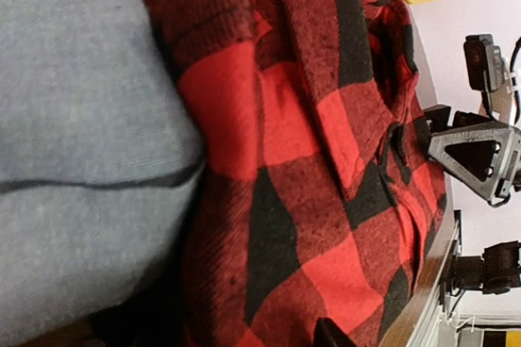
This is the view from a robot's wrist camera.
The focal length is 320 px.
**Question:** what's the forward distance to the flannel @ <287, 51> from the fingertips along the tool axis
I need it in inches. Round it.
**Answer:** ~2 inches

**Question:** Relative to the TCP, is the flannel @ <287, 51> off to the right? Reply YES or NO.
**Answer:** YES

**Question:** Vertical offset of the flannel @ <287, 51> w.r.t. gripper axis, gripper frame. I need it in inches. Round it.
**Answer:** 3 inches up

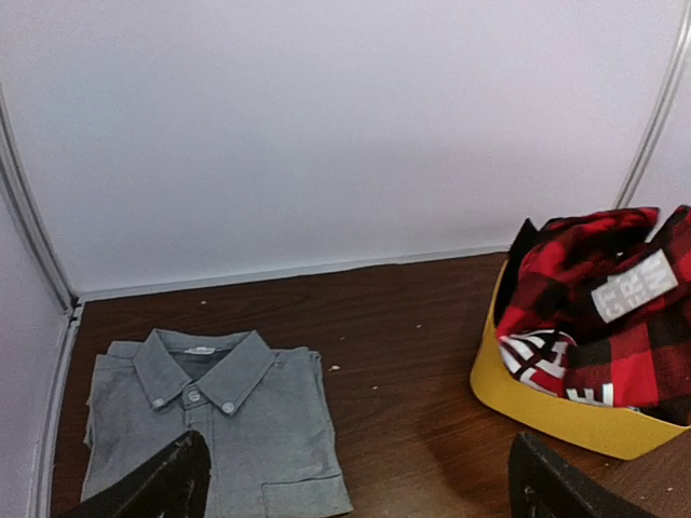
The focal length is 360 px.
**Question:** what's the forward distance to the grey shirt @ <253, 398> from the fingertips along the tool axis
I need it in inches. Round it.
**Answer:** ~8 inches

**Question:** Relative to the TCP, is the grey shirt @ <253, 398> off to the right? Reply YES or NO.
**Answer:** NO

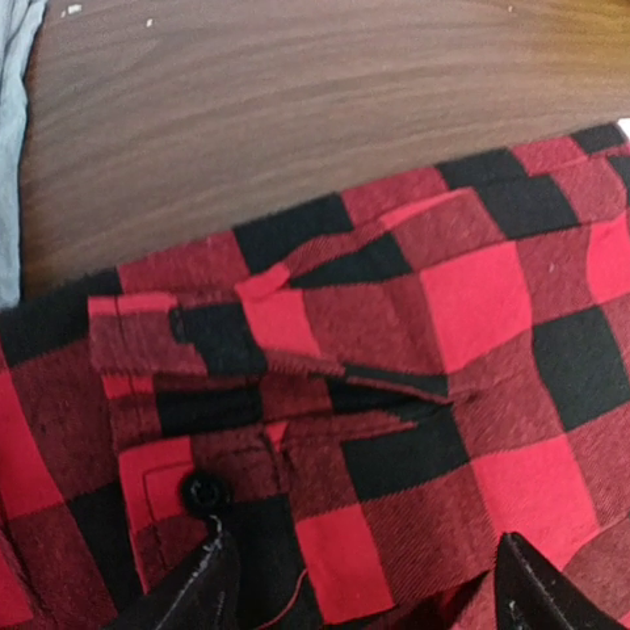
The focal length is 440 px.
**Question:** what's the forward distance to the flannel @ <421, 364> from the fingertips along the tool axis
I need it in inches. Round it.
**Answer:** ~2 inches

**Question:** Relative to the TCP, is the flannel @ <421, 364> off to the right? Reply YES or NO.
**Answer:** YES

